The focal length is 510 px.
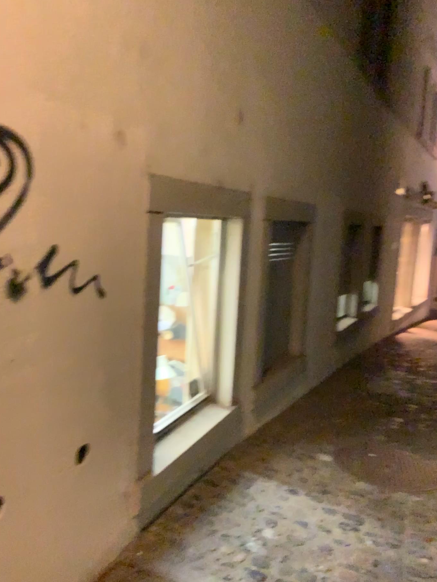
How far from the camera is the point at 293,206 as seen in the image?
143 inches

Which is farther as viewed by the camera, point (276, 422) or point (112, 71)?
point (276, 422)

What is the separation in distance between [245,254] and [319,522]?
1482mm

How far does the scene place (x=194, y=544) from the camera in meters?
2.22

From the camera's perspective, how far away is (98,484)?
6.22 feet

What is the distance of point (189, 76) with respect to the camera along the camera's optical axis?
216 cm

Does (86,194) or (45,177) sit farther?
(86,194)

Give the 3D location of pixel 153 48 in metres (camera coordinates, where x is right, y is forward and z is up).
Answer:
(-0.24, 1.89, 0.90)

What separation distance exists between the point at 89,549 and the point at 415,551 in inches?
57.4

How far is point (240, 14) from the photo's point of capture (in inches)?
101

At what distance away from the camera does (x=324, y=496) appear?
275 centimetres

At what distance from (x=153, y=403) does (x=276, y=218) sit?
1666 millimetres

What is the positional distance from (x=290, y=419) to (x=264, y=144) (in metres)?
2.05

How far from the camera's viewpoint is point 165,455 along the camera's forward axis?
2.37 metres

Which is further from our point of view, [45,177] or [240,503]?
[240,503]

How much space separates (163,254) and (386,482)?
1.97 metres

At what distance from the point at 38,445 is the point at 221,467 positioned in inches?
61.3

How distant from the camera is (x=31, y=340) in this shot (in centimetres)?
148

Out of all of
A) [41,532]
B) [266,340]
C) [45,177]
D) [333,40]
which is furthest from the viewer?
[333,40]

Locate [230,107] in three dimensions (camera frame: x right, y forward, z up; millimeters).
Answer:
(62, 2566, 924)

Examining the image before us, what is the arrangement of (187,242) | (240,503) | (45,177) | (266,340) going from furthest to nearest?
(266,340) > (187,242) > (240,503) > (45,177)

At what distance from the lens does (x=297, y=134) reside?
3516mm

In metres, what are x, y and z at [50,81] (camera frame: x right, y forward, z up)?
(-0.47, 1.43, 0.59)
